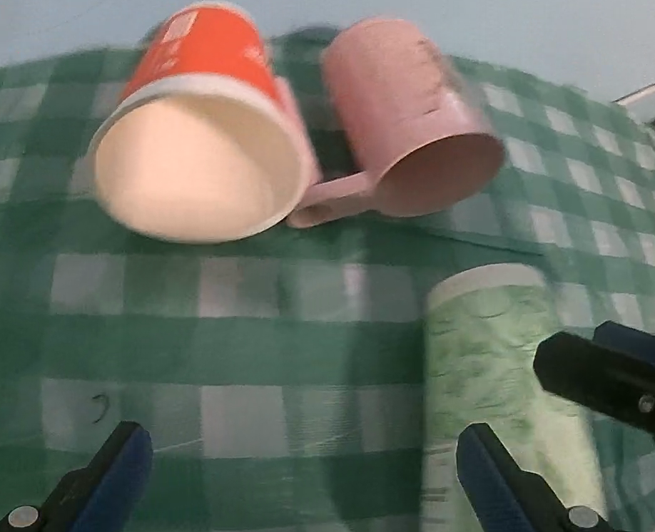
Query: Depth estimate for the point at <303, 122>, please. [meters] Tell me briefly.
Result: Close to 0.250m.
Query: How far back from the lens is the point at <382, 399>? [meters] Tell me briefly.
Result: I'd say 0.195m.
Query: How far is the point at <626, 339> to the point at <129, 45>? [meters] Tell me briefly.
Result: About 0.333m, straight-line.
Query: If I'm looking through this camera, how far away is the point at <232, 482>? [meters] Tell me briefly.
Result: Depth: 0.161m.
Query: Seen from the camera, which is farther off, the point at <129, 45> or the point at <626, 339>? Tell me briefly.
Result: The point at <129, 45>, it's more distant.
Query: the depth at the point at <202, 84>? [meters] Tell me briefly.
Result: 0.137m or so.
